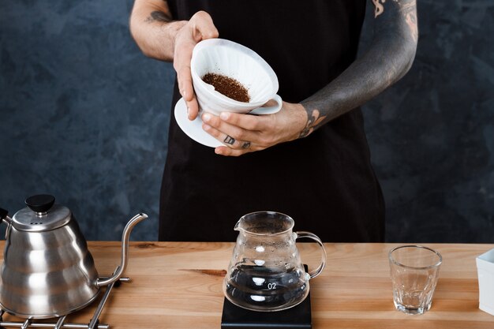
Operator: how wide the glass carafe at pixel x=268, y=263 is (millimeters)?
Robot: Close to 129 mm.
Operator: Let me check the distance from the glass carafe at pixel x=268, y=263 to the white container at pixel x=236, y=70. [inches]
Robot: 11.9 in
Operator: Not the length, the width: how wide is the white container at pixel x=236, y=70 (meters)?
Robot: Best guess: 0.106 m.
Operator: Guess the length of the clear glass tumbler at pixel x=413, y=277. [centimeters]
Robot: It's about 9.0 cm long.
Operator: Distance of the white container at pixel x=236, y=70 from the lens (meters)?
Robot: About 1.438 m from the camera.
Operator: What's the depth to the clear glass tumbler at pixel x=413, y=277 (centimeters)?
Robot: Depth: 130.8 cm.
